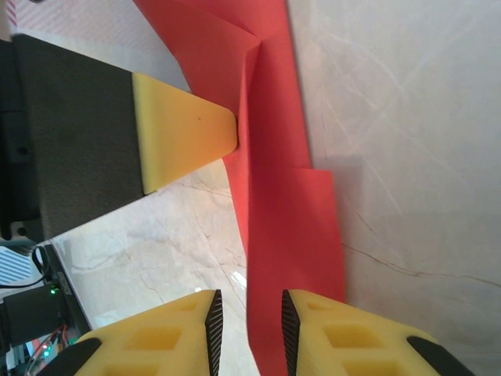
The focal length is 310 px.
Q: Which way is the red paper sheet at pixel 230,46 from the hand, and how far along each of the hand's axes?
1) 0.008 metres left, 0.070 metres down, 0.060 metres forward
2) 0.008 metres left, 0.070 metres up, 0.060 metres forward
A: 2
